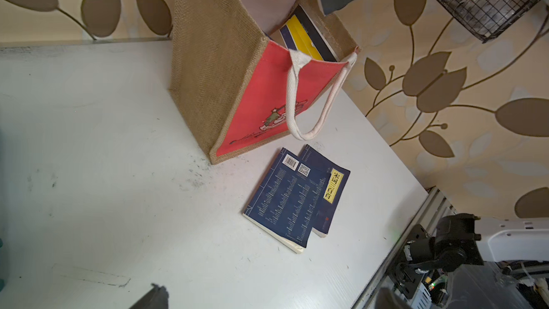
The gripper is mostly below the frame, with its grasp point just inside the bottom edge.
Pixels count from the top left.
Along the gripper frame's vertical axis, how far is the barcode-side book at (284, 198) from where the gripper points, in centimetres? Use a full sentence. The TCP, moving up or down in the gripper's frame to center on the barcode-side book at (284, 198), needs to go 13.4 centimeters down.
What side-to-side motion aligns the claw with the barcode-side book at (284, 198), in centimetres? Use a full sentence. The left/right gap between the gripper fingers and the barcode-side book at (284, 198) measures 2.6 centimeters to the right.
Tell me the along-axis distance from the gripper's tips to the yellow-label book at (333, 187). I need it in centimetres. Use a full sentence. The remaining forward travel before the fingers are even with the yellow-label book at (333, 187) is 36.3 centimeters.
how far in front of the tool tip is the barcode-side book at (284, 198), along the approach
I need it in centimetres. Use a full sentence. In the gripper's forward direction, the gap from the tips to the barcode-side book at (284, 198) measures 29.9 centimeters.
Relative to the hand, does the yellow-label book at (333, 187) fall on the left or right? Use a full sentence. For alignment with the yellow-label book at (333, 187), the direction of travel is right.
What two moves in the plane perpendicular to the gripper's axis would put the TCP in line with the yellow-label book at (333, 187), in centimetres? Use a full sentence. To line the gripper up with the yellow-label book at (333, 187) in its own frame, it should move 14.2 centimeters to the right and 14.7 centimeters down.
